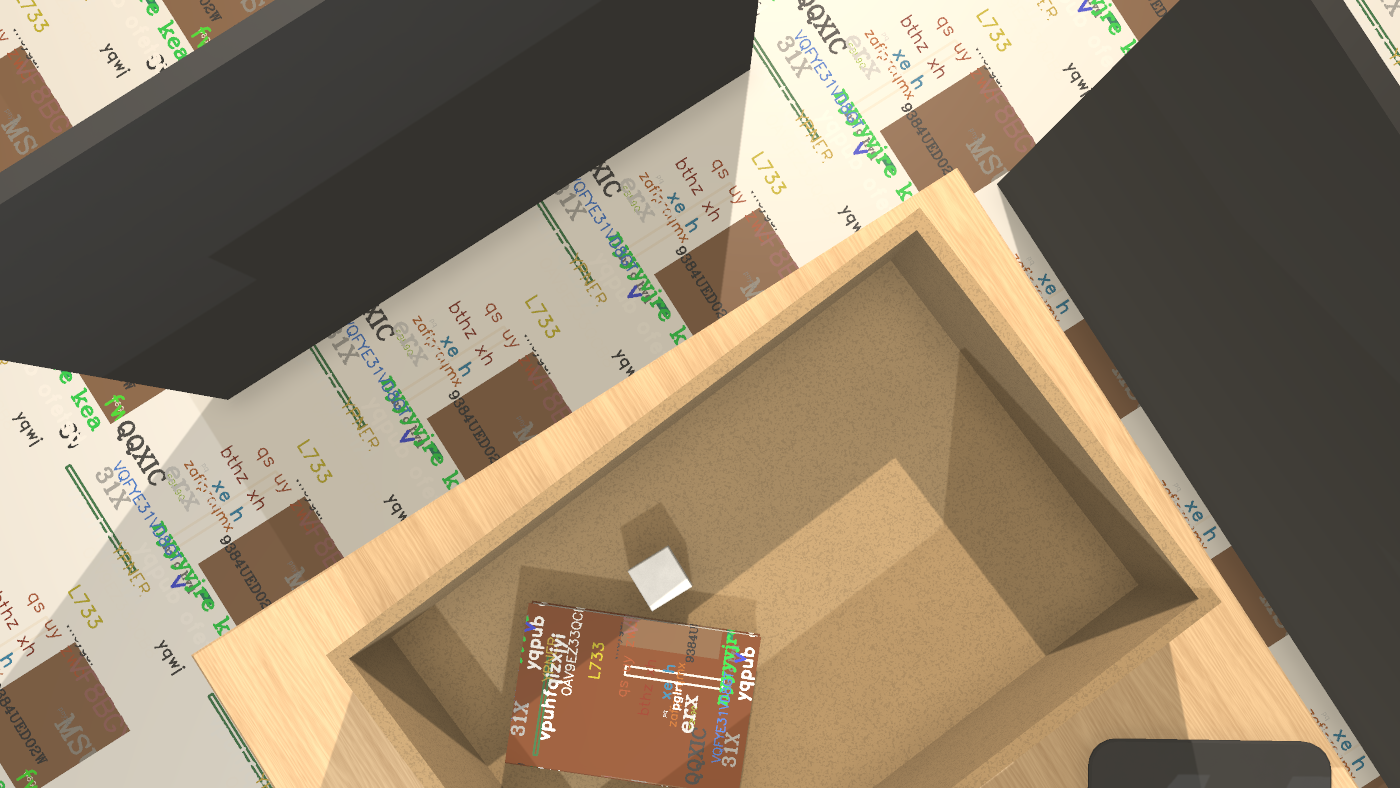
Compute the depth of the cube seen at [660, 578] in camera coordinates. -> Relative to the camera, the cube seen at [660, 578] sits at a depth of 5.7 ft.
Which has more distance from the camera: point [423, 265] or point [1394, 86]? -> Between point [1394, 86] and point [423, 265], the one lying at greater depth is point [423, 265].
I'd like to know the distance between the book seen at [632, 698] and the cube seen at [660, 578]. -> Going straight from the book seen at [632, 698] to the cube seen at [660, 578] covers 0.4 ft.
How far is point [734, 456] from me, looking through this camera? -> From the viewpoint of this photo, point [734, 456] is 5.9 ft away.
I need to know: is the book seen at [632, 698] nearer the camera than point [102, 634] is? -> Yep.
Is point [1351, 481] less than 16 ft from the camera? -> Yep.
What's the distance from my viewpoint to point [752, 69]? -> Seen from the camera, point [752, 69] lies at a depth of 8.9 ft.
